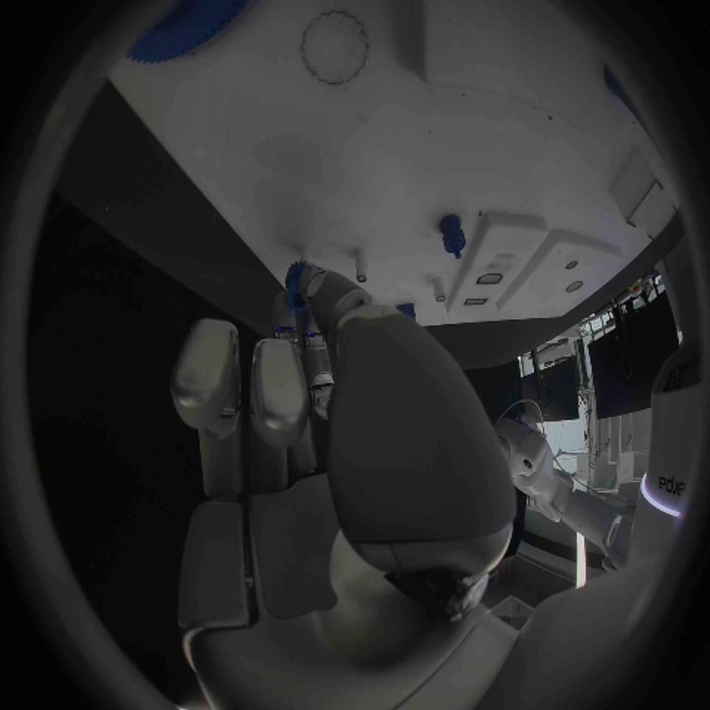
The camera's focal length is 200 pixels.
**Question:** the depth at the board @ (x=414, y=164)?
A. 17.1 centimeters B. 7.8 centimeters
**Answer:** B.

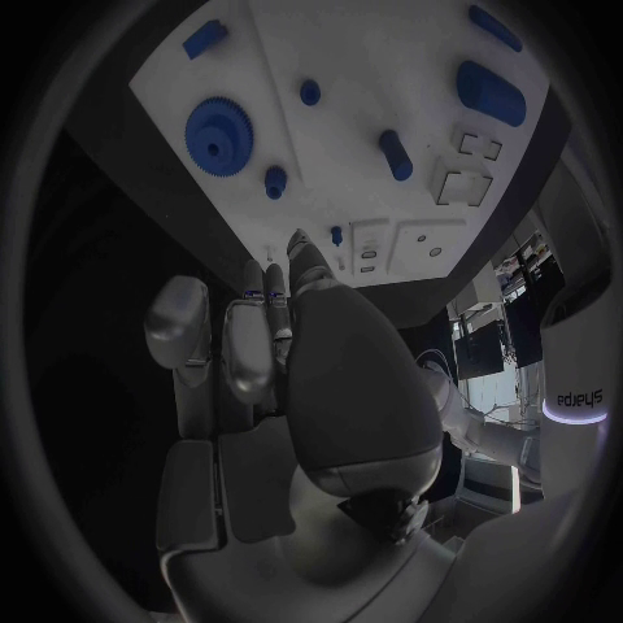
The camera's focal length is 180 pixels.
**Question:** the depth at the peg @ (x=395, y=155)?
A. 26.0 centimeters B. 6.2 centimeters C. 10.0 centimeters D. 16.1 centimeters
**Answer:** C.

